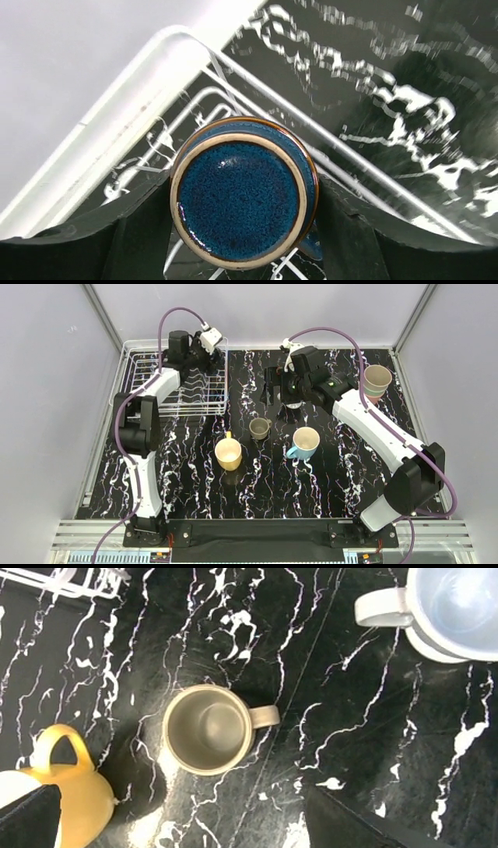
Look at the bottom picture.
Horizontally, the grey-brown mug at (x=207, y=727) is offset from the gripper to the right.
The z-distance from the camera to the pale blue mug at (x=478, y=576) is 27.0 centimeters.
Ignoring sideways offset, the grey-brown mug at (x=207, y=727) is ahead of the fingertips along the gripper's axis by 16.3 centimeters.
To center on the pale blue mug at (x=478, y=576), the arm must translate right.
